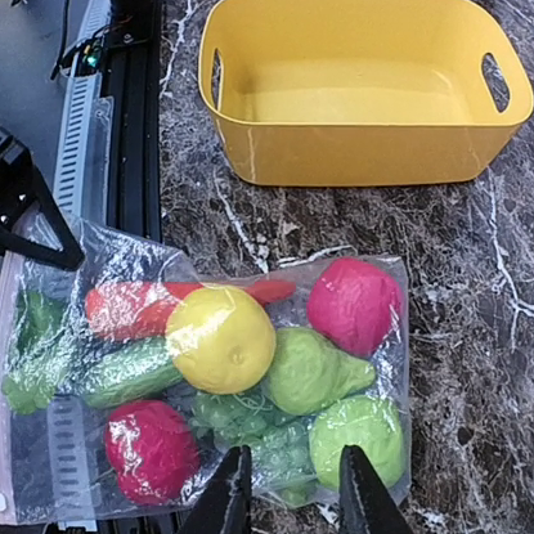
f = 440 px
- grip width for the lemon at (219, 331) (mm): 75
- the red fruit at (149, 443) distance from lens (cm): 27.0
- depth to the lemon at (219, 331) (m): 0.281
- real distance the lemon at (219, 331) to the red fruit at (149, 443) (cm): 9.5
